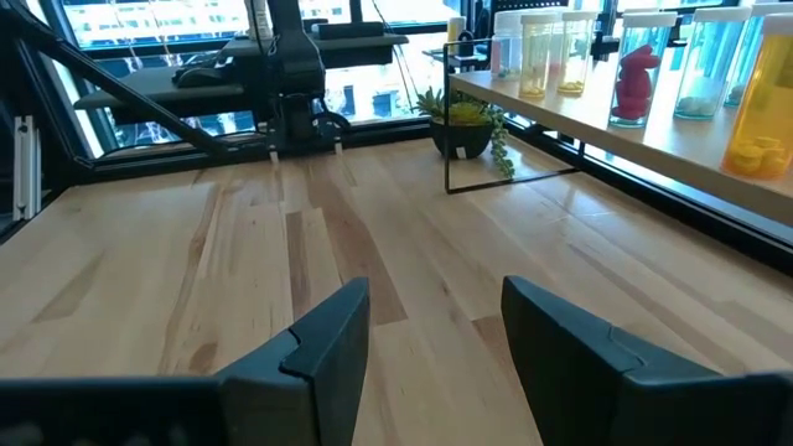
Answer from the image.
Query: With 14 centimetres more along my pointing direction, would I still be short of the bottle at (x=758, y=155)? True or false?
Result: false
Query: Relative to the gripper, is the bottle at (x=758, y=155) on the left? True or false?
Result: false
Query: In the wrist-mounted camera's picture, how far above or below the tool's aim does the bottle at (x=758, y=155) appear? Use cm.
Result: up by 2.3 centimetres
